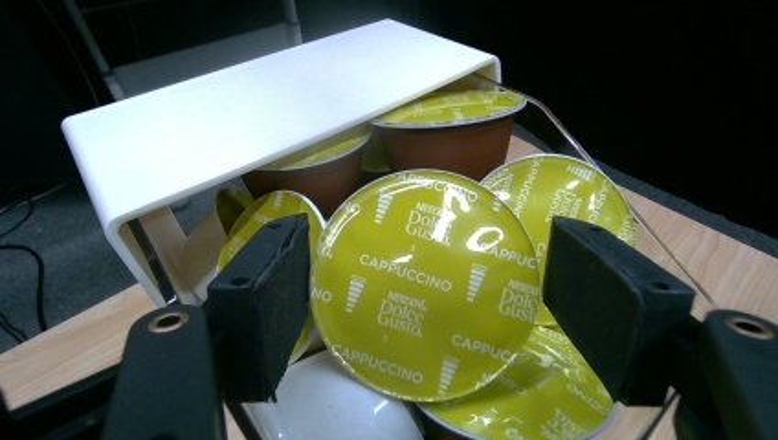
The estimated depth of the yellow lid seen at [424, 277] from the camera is 7.9 cm.
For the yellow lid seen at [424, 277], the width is 4.6 cm.
